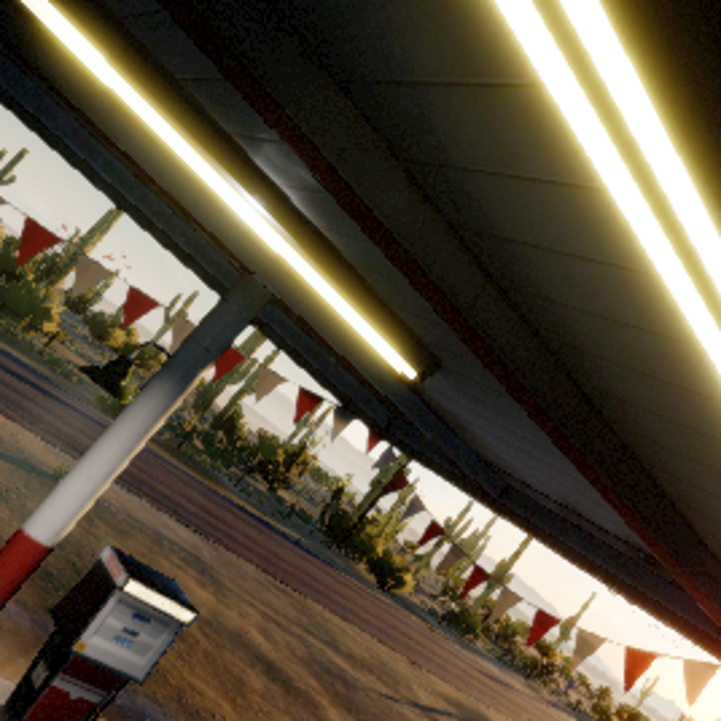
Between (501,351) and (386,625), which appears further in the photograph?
(386,625)

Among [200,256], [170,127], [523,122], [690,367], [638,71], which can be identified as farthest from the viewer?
[200,256]

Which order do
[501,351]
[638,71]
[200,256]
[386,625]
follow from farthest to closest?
[386,625]
[200,256]
[501,351]
[638,71]

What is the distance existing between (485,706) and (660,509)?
74.3ft

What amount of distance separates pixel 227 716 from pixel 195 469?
19.9 meters

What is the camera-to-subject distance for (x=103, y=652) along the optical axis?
686 cm

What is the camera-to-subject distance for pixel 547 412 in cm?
387

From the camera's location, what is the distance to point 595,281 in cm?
280

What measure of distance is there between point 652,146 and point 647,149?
0.04 ft

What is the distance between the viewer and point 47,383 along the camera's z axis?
2471 cm

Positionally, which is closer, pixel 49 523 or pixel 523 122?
pixel 523 122

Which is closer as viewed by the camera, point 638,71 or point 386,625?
point 638,71

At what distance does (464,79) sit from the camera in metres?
2.40

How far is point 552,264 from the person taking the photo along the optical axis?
2968 mm

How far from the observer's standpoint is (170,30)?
4051 millimetres

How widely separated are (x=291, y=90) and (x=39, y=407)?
1843cm

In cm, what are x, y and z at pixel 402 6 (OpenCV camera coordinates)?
(13, -87, 235)

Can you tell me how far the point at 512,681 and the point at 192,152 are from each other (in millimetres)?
37526

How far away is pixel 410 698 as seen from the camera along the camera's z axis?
59.9 feet

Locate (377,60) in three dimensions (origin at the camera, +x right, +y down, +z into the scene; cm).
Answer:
(8, -86, 272)

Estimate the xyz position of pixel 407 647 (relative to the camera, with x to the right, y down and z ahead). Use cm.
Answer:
(140, 834, 2427)

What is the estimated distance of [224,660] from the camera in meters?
12.6

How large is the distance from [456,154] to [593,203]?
593 millimetres
